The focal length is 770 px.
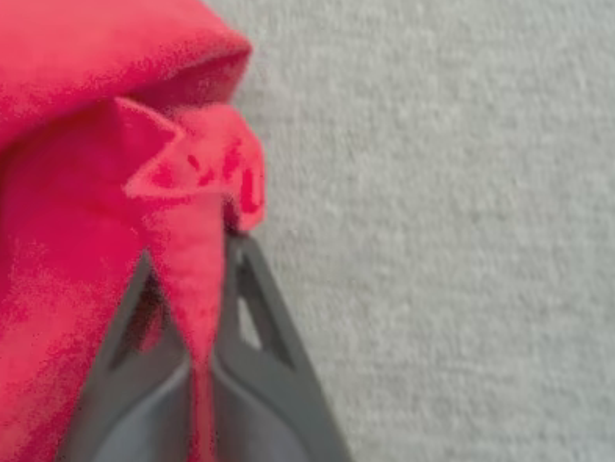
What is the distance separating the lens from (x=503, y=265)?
0.482 feet

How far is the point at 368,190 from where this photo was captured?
0.152 m

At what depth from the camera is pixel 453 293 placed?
142mm

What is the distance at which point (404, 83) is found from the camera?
171 millimetres

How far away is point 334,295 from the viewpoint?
0.137 meters

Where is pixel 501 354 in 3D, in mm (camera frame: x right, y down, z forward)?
(31, 20, 136)

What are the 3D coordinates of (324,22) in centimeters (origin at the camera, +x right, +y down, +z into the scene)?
(0.4, -4.8, 18.0)

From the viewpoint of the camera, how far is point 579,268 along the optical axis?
0.490 feet

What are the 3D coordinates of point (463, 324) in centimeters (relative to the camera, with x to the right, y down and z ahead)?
(2.6, 1.6, 13.8)

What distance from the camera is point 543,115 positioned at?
0.563 ft

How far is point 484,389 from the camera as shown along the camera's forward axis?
0.132m

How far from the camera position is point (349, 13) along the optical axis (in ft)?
0.603
